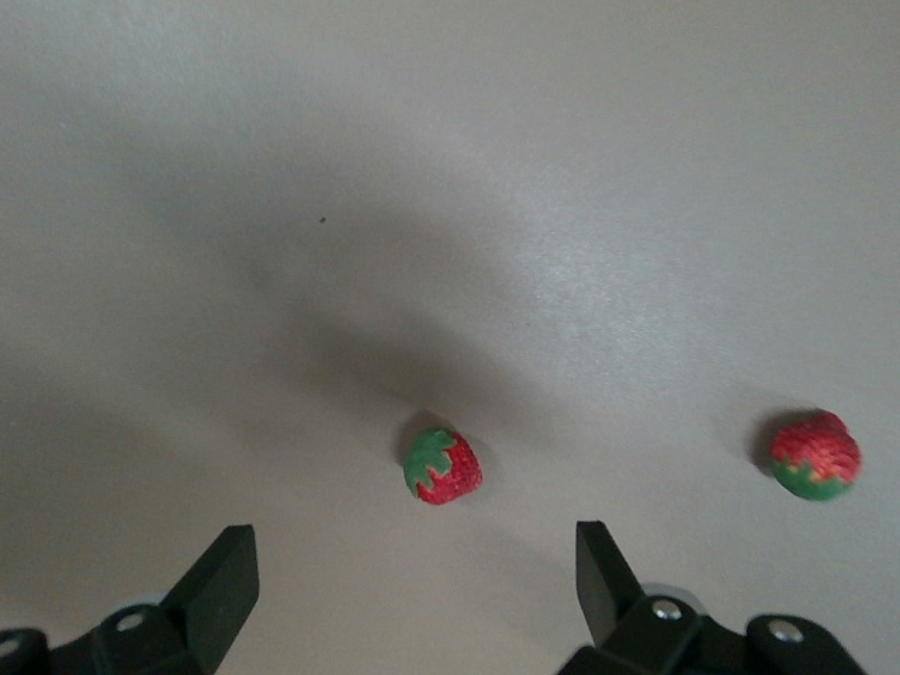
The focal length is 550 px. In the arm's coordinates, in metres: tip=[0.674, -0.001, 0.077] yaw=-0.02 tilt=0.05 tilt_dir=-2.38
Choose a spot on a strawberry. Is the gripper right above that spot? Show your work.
Strawberry: pixel (442, 470)
Where the gripper would land: (430, 464)
Offset right in the picture ≈ 0.004 m
Offset up in the picture ≈ -0.003 m
Picture right, in the arm's axes = (cos(yaw), sin(yaw)) = (cos(-0.02), sin(-0.02)) = (1.000, -0.020)
Picture up, in the arm's axes = (-sin(yaw), cos(yaw)) = (0.020, 1.000)
Move = offset right * picture right + offset up * picture up = 0.004 * (1.000, -0.020) + (-0.003) * (0.020, 1.000) = (0.004, -0.003) m
Goal = tip + move = (0.674, -0.001) + (0.004, -0.003) = (0.678, -0.004) m
Distance to move = sqrt(0.004^2 + (-0.003)^2) = 0.005 m
Lined up (within 0.02 m)? 0.005 < 0.02, so yes
